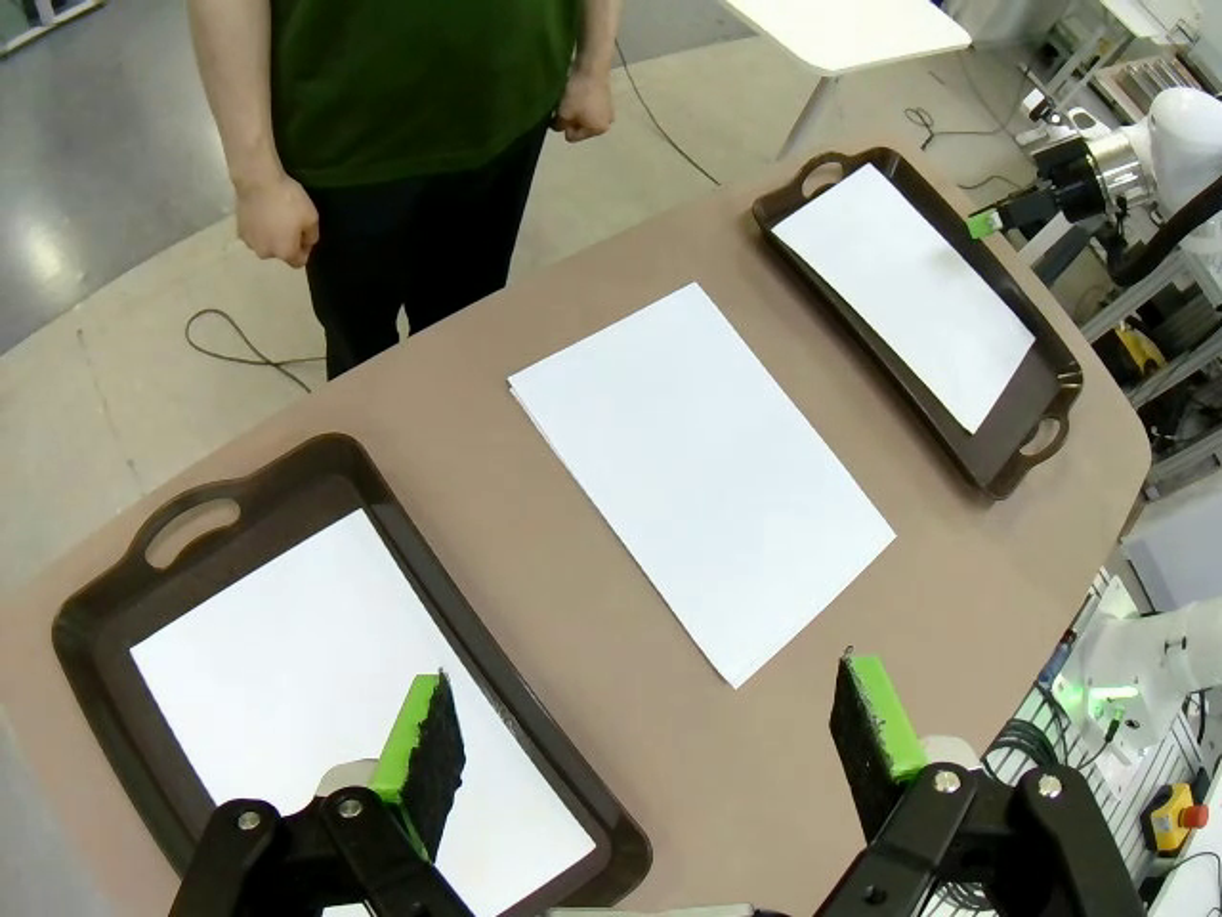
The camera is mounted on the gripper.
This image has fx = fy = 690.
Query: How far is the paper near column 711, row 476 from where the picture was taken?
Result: Estimated at 22.2 in.
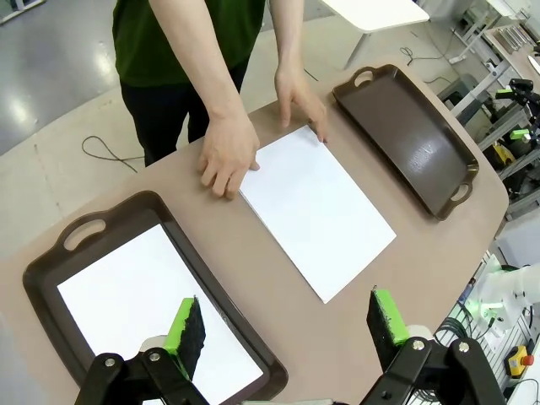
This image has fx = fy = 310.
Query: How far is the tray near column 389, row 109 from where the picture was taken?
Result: Estimated at 27.7 in.
